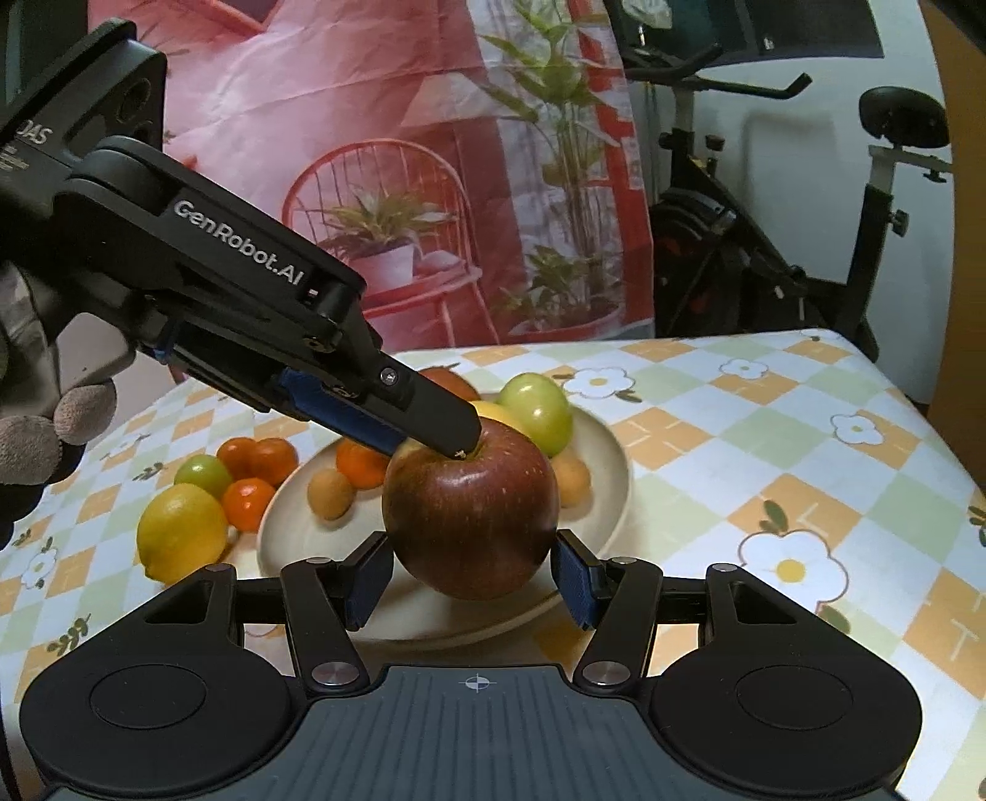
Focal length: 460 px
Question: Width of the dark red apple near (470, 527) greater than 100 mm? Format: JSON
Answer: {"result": false}

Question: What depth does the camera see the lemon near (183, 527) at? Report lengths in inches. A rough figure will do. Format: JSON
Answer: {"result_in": 9}

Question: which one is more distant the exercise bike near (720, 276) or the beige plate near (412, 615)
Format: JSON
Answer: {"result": "exercise bike"}

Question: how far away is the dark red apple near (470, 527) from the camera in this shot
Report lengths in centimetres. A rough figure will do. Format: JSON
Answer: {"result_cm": 12}

